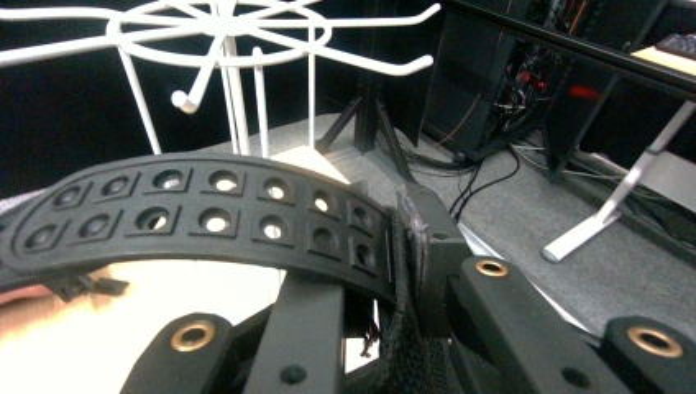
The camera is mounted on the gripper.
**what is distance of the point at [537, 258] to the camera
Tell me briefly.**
1.39m, roughly.

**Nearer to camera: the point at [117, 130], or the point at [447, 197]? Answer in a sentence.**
The point at [117, 130] is closest.

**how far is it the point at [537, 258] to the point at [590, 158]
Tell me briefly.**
Close to 0.90m.

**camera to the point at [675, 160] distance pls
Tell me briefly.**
Roughly 1.26m from the viewpoint.

